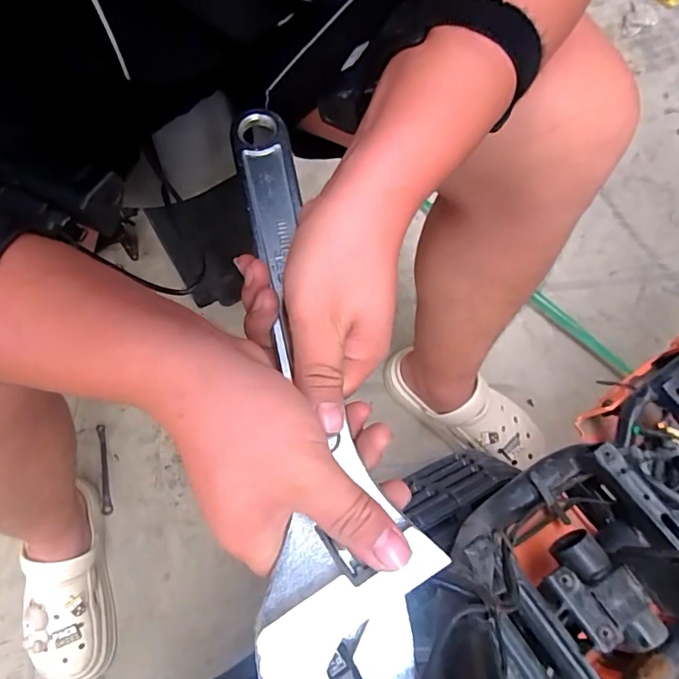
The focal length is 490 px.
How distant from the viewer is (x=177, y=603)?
656 millimetres

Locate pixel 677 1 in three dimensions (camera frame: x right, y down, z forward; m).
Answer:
(0.672, -0.683, 1.153)

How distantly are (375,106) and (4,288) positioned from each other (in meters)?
0.212

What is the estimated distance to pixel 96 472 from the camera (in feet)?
2.289

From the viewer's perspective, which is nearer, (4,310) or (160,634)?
(4,310)

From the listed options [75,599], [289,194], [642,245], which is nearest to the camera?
[289,194]

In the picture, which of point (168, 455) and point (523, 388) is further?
point (523, 388)

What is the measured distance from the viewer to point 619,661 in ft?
1.644

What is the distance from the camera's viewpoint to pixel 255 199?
1.009 feet

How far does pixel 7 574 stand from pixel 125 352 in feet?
2.236

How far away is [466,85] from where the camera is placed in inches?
10.87

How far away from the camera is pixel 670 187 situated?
101.2cm

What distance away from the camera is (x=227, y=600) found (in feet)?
2.249

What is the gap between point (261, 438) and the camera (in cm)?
20.0

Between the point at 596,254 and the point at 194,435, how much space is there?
0.917 m

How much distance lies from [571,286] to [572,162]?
60.7 centimetres

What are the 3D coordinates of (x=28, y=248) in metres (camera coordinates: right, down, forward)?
(-0.145, -0.042, 0.211)

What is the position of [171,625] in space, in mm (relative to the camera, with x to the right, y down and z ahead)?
(-242, 407, 644)

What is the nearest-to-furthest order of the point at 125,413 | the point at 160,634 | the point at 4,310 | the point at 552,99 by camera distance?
1. the point at 4,310
2. the point at 552,99
3. the point at 160,634
4. the point at 125,413

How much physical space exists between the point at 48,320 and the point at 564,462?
51.4cm

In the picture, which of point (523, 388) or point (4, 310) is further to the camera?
point (523, 388)

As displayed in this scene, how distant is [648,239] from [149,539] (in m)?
0.991

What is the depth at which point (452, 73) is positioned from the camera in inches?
10.72
